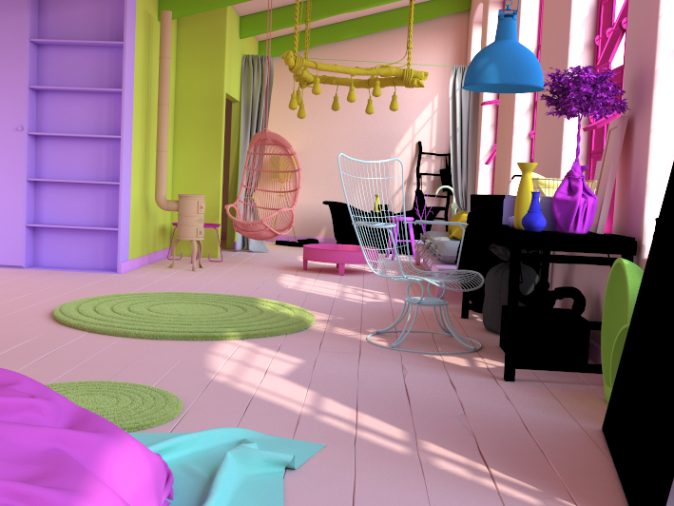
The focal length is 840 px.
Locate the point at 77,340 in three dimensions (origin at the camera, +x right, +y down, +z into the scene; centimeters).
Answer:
(-159, 54, 511)

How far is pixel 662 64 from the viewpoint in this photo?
178 inches

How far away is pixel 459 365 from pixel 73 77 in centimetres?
560

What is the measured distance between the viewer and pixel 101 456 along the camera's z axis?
2363 millimetres

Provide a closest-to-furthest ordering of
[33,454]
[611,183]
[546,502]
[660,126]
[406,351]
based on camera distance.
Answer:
1. [33,454]
2. [546,502]
3. [660,126]
4. [611,183]
5. [406,351]

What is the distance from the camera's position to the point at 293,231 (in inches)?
548

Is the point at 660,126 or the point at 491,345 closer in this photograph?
the point at 660,126

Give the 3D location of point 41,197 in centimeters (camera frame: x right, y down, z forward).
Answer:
(-312, -59, 875)

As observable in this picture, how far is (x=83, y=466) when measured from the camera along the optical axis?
221 cm

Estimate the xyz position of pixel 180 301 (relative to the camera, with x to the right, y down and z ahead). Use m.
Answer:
(-1.22, 0.38, 6.52)

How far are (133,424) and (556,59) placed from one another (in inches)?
194

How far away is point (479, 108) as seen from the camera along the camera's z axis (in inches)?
460

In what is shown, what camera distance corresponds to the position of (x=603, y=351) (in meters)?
4.42

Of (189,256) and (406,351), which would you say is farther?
(189,256)

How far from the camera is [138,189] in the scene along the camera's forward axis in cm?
908

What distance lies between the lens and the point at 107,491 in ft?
7.02

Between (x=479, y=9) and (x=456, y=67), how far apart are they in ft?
4.71

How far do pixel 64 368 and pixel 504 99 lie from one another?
21.5 ft

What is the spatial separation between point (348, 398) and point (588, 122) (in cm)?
354

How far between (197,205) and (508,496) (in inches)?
265

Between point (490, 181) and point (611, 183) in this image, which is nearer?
point (611, 183)

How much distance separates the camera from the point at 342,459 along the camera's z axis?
319 centimetres

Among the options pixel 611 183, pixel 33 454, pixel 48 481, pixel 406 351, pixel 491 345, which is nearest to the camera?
pixel 48 481
